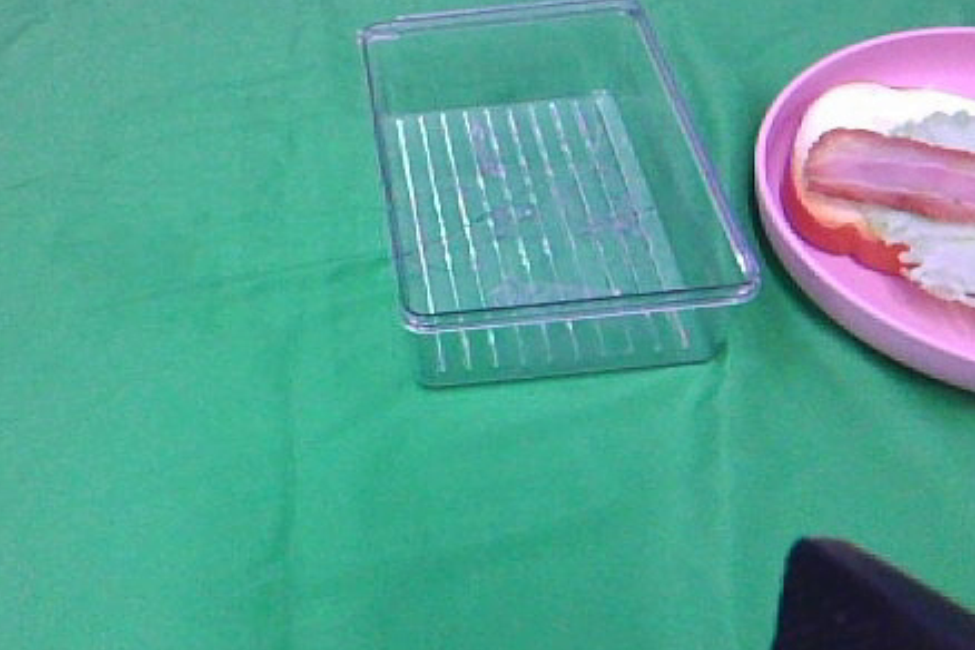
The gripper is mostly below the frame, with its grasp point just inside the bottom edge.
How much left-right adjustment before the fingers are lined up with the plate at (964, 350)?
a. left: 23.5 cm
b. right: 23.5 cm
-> b. right: 23.5 cm
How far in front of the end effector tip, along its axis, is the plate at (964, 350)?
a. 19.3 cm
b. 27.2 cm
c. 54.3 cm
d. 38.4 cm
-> b. 27.2 cm
